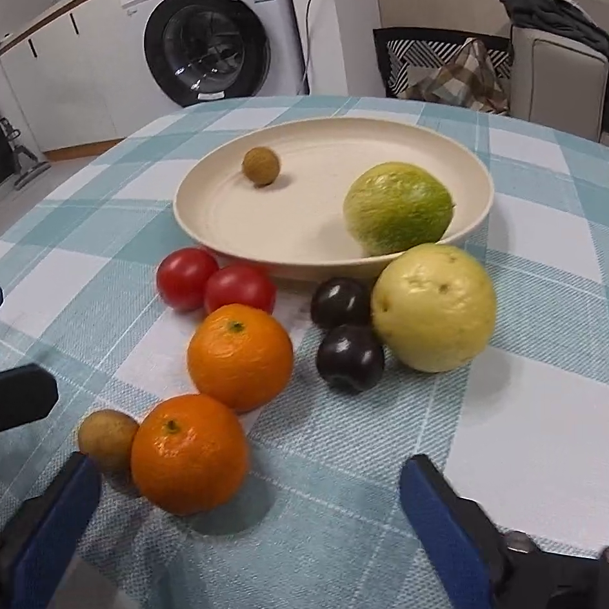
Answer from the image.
Q1. Which way, closer to the camera or farther from it, must the green-yellow fruit at (x=433, y=300) be carried to arrive at the small brown longan at (x=261, y=162)?
A1. farther

Q2. Left or right: which way does the green-yellow fruit at (x=433, y=300) travel to reach the small brown longan at (x=261, y=162) in this shot?
A2. left

Q3. If the orange at (x=189, y=451) stays put, which way does the green-yellow fruit at (x=433, y=300) go to reach it, right or left?
A3. left

Q4. Answer right or left: where is the plate at (x=286, y=227) relative to the green-yellow fruit at (x=433, y=300) in the photo?
A4. left

Q5. Is a finger opening of 2 centimetres wide enough for the orange at (x=189, y=451)? Reply YES or NO.
A5. NO

Q6. Judging by depth from the camera, is the orange at (x=189, y=451) closer or farther than the plate at (x=286, y=227)?
A6. closer

